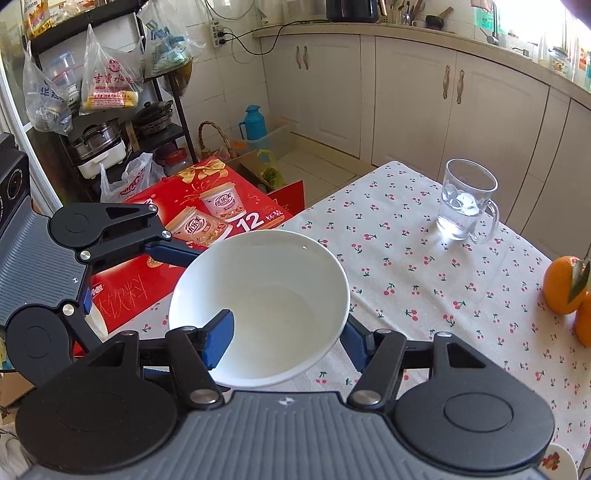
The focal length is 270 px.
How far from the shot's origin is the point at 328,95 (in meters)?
1.268

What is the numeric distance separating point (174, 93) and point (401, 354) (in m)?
1.304

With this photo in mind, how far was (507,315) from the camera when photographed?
0.837 feet

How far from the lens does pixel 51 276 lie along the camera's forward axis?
0.115 m

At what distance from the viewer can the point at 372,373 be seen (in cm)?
6.9

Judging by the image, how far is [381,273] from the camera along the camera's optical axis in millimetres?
322

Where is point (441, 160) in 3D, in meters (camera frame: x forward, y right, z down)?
(0.981, 0.657, -0.397)

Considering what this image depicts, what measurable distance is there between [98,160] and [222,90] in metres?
0.898

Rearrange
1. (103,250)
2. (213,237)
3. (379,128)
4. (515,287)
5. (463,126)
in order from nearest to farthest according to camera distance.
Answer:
(103,250) → (515,287) → (213,237) → (463,126) → (379,128)

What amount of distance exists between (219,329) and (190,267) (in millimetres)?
66

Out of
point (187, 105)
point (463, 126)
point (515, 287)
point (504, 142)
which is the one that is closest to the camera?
point (515, 287)

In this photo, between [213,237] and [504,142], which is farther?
[504,142]

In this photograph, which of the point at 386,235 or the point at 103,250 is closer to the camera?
the point at 103,250

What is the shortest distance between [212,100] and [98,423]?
1740 mm

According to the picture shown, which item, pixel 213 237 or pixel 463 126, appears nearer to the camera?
pixel 213 237

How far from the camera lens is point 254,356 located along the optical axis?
153mm

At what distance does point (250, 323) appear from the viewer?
17.1 centimetres

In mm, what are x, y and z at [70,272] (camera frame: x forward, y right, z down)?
(124, -126, 11)

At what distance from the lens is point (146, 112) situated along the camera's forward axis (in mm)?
1089

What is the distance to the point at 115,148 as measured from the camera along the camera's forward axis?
3.053 ft

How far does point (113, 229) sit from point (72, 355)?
92mm

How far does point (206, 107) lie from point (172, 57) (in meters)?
0.648

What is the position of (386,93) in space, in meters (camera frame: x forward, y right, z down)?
(0.999, 0.439, -0.702)
